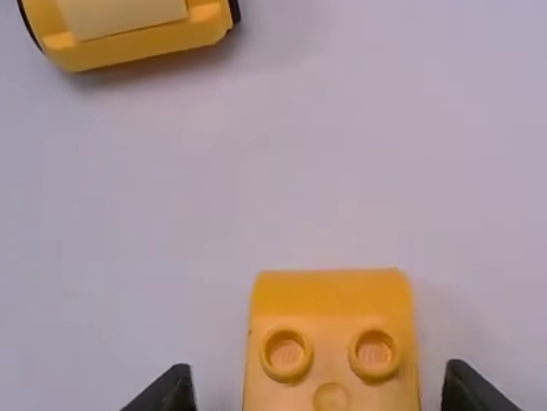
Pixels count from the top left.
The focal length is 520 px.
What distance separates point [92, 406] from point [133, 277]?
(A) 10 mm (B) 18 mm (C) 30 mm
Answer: (C) 30 mm
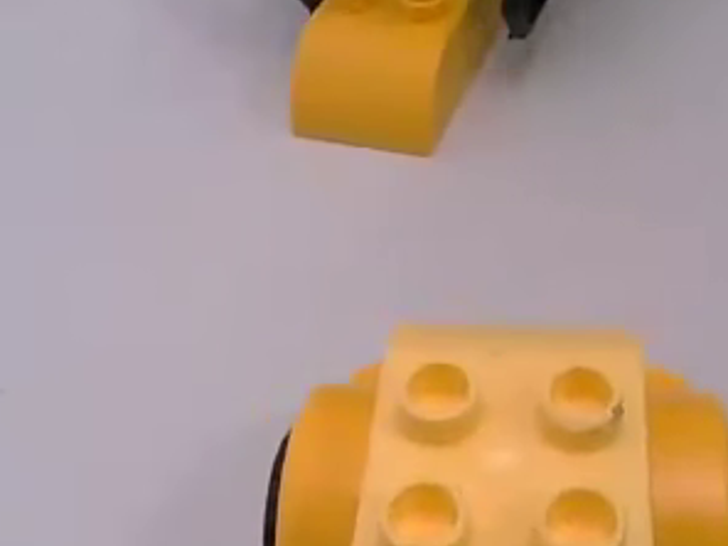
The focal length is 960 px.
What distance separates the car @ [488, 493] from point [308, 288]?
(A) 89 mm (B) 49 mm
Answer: (A) 89 mm
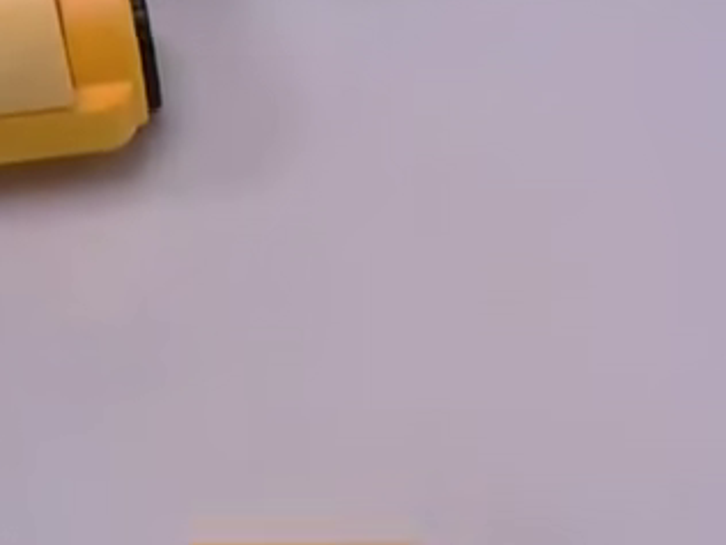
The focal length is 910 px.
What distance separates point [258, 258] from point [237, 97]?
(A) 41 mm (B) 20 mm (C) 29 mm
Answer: (A) 41 mm
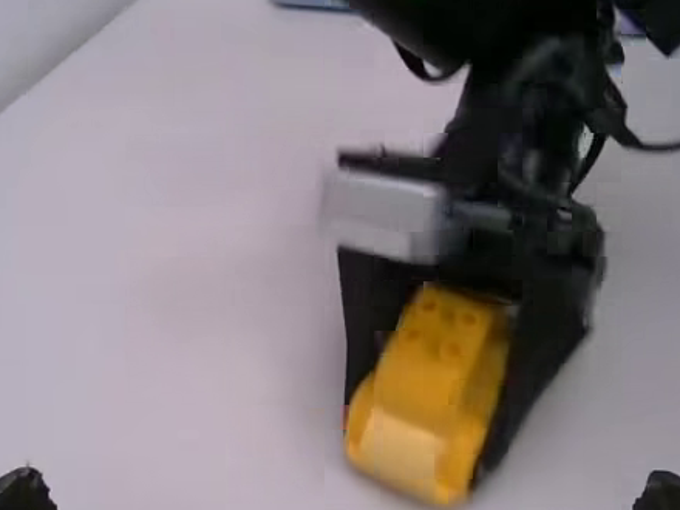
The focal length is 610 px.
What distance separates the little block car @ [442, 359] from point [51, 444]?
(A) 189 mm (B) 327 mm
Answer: (A) 189 mm
